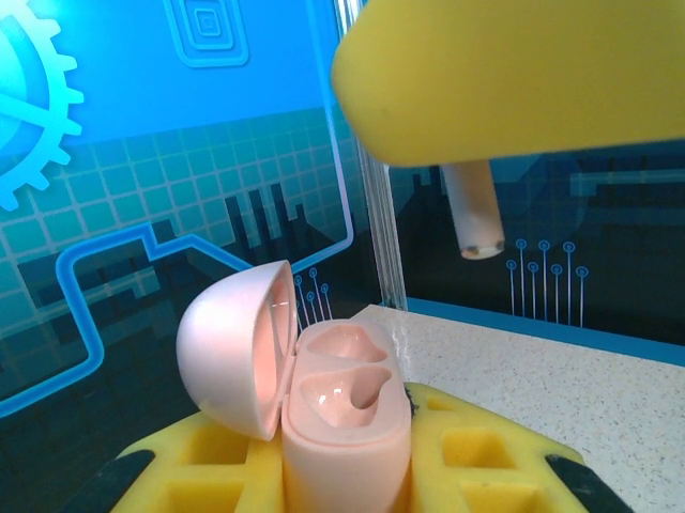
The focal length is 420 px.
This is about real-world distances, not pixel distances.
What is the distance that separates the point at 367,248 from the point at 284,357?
78.0cm

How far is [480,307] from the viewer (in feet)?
2.576

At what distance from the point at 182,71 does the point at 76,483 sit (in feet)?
1.754

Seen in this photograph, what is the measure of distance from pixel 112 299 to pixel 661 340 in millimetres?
752

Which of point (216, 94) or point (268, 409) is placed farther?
point (216, 94)

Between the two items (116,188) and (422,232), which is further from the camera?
(422,232)

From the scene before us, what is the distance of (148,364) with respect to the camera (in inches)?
21.57

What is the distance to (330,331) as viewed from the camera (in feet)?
0.283

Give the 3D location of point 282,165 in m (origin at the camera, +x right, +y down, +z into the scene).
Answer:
(-0.099, -0.149, 0.683)

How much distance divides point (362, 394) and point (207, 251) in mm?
565

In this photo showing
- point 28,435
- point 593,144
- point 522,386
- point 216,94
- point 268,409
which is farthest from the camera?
point 216,94

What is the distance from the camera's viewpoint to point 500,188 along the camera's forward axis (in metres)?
0.679

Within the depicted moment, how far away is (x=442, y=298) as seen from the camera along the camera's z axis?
2.754ft

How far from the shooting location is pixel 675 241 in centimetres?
54.3

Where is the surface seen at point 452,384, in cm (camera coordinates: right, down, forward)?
(15.3, 17.9, 57.9)

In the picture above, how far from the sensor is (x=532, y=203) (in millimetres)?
653

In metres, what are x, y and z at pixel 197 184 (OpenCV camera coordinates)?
(-0.203, -0.100, 0.581)

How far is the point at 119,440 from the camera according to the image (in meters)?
0.526

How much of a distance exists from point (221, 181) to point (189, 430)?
1.898 feet

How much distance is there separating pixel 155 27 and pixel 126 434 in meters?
0.524

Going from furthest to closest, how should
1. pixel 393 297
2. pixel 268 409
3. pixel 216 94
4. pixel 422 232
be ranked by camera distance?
pixel 393 297 → pixel 422 232 → pixel 216 94 → pixel 268 409

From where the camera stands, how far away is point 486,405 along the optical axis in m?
0.528
